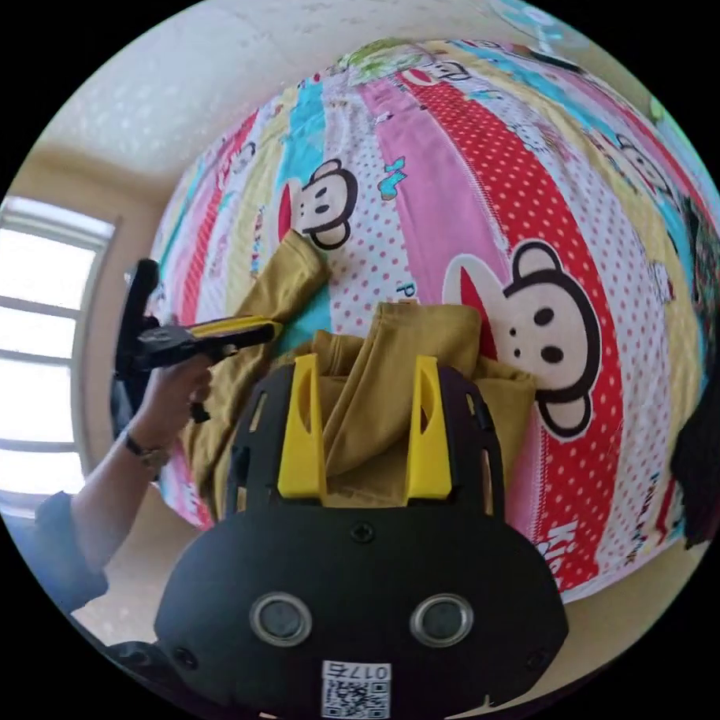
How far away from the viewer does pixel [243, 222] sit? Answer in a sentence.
Pixel [243, 222] lies at roughly 0.339 metres from the camera.
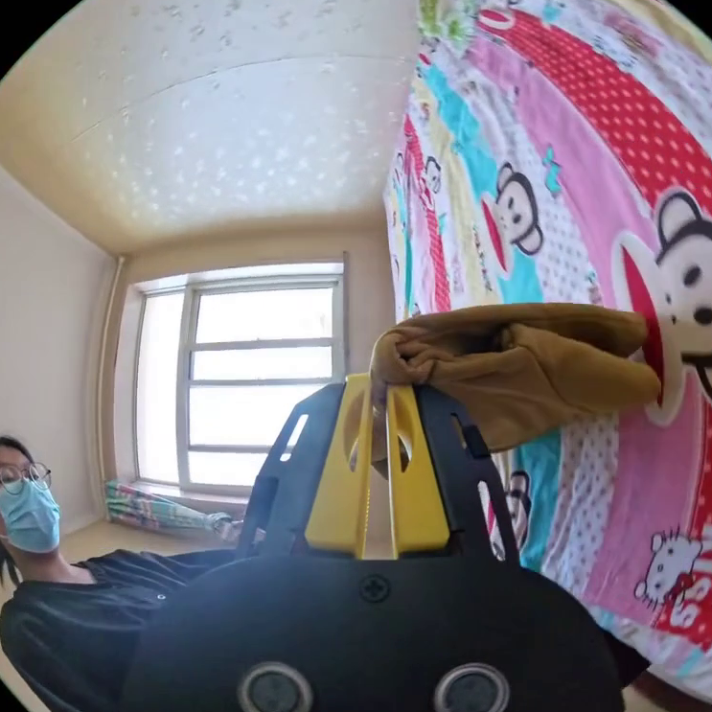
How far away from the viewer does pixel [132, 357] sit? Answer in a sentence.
Pixel [132, 357] lies at roughly 1.801 metres from the camera.
